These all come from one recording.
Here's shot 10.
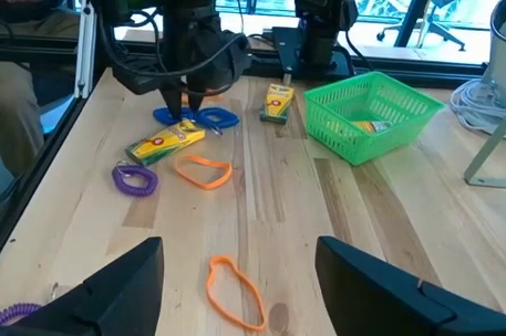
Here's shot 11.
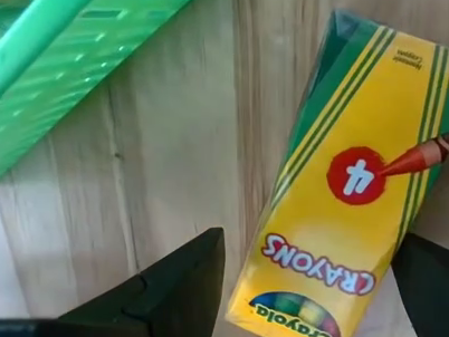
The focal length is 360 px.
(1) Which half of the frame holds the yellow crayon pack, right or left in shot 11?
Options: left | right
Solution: right
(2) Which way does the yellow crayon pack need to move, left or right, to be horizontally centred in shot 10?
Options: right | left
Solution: right
